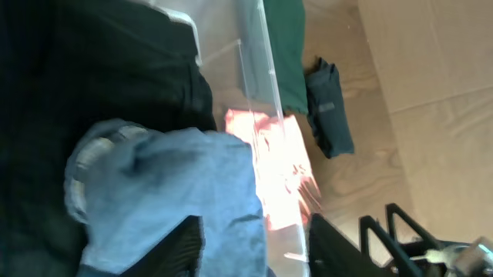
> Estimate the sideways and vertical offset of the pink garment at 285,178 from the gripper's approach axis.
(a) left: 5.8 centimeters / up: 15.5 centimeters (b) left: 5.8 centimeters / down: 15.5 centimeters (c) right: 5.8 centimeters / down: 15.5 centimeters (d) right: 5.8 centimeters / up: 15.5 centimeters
c
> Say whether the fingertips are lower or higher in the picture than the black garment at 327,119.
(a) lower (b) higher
a
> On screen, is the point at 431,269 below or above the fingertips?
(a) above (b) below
b
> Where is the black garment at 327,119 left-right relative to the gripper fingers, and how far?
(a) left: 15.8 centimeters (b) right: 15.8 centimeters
b
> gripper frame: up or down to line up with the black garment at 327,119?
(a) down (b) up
a
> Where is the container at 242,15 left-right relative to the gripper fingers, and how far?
left: 0.7 centimeters
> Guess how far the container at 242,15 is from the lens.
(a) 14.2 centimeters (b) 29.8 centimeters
b
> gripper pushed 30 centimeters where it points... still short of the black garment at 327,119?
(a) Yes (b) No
a
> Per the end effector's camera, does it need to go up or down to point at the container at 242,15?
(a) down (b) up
b
